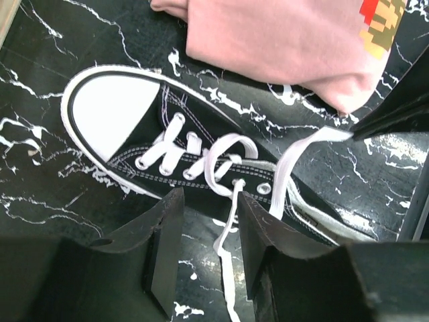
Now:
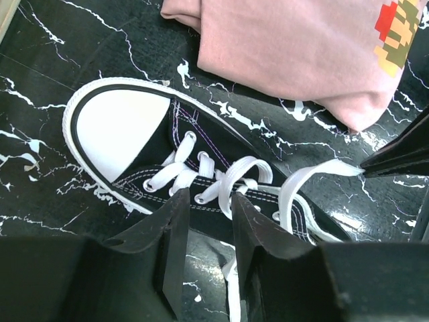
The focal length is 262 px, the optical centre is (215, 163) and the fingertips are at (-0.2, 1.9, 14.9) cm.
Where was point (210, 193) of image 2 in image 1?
[198, 169]
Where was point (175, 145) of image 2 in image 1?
[164, 125]
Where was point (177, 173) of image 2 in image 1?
[165, 150]
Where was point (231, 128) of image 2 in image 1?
[220, 111]
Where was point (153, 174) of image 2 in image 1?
[144, 151]
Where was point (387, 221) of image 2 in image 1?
[381, 202]
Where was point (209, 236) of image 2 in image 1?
[201, 213]
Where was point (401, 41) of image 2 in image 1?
[387, 24]
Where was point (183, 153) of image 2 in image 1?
[172, 132]
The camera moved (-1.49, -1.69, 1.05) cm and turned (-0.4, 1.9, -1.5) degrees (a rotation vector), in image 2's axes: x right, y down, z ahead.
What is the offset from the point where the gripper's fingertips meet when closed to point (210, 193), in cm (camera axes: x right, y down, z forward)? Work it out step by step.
Same point in image 1: (198, 169)
Lens distortion: small
Corrected for the turn = (198, 169) rotated by (0.4, -1.9, 1.5) degrees = (189, 167)
Disparity in y = 167 - 193 = -26 px
Pixels from centre = 167 - 163 = 4 px
Depth = (focal length * move down - pixels from centre * move ahead) / disparity = (262 * (-1.69) - 4 * 1.05) / (-26) = (-442.78 - 4.2) / (-26) = -446.98 / (-26) = 17.2 cm
Right of the camera = (x - centre x) * depth / focal length = (210 - 215) * 17.2 / 262 = -0.3 cm
Down from the camera = (y - centre y) * depth / focal length = (193 - 163) * 17.2 / 262 = 2.0 cm
Offset = (right, down, depth) - fingertips = (-0.3, 2.0, 17.2) - (-0.2, 1.9, 14.9) = (-0.1, 0.1, 2.3) cm
Between the fingers? maybe
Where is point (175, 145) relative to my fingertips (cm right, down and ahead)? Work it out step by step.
Same point in image 1: (164, 125)
Lens distortion: small
Corrected for the turn = (164, 125) rotated by (0.4, -1.9, 1.5) degrees = (156, 121)
Disparity in y = 121 - 145 = -24 px
Pixels from centre = 121 - 163 = -42 px
Depth = (focal length * move down - pixels from centre * move ahead) / disparity = (262 * (-1.69) - (-42) * 1.05) / (-24) = (-442.78 - (-44.1)) / (-24) = -398.68 / (-24) = 16.6 cm
Right of the camera = (x - centre x) * depth / focal length = (175 - 215) * 16.6 / 262 = -2.5 cm
Down from the camera = (y - centre y) * depth / focal length = (145 - 163) * 16.6 / 262 = -1.1 cm
Offset = (right, down, depth) - fingertips = (-2.5, -1.1, 16.6) - (-0.2, 1.9, 14.9) = (-2.3, -3.0, 1.7) cm
Between the fingers? no
